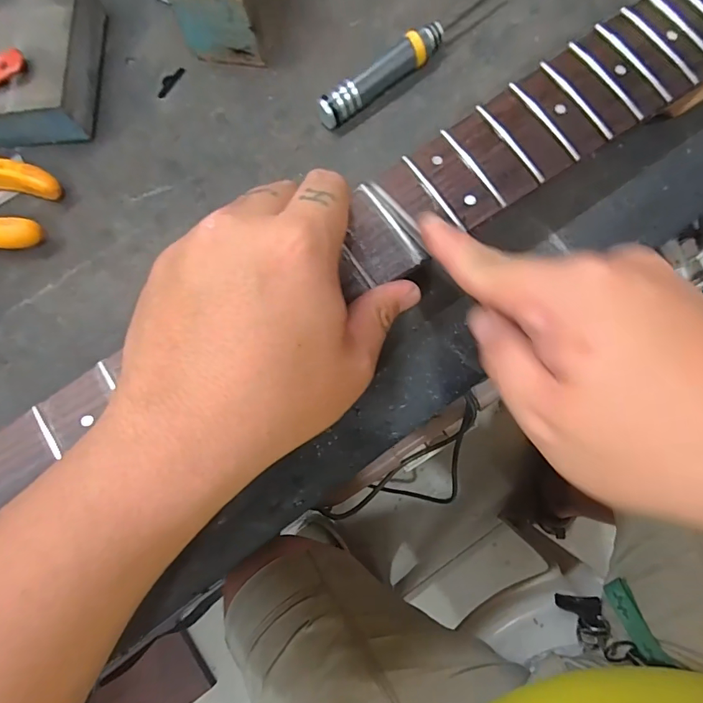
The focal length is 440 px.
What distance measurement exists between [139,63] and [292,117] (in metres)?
0.114

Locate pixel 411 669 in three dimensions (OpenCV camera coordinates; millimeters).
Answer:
(57, 297, 373)

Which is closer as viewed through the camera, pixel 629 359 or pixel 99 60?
pixel 629 359

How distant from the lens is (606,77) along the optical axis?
0.251m

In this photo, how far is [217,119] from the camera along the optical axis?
31.1 cm

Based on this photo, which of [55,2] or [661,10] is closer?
[661,10]

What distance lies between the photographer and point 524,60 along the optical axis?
29.4cm

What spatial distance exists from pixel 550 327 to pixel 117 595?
7.57 inches

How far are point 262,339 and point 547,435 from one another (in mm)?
111

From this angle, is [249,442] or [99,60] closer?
[249,442]

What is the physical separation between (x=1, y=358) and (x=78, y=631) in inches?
7.25

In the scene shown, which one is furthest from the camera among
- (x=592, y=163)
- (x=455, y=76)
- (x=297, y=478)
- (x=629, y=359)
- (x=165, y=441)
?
(x=455, y=76)

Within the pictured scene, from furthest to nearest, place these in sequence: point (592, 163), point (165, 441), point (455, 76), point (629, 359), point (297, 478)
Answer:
1. point (455, 76)
2. point (592, 163)
3. point (297, 478)
4. point (165, 441)
5. point (629, 359)

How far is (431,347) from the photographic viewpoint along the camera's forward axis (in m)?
0.252

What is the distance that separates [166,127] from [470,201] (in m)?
0.207

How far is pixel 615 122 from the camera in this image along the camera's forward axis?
9.52 inches

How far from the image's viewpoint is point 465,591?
875 millimetres

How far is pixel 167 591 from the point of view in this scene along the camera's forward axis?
0.226 m

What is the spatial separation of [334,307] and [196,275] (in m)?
0.054

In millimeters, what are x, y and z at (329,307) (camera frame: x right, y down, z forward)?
(-8, -16, 179)

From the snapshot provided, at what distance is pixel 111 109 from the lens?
0.320 m

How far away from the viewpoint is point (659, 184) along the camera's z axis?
10.43 inches

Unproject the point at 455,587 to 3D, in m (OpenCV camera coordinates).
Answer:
(0.227, 0.512, 0.879)
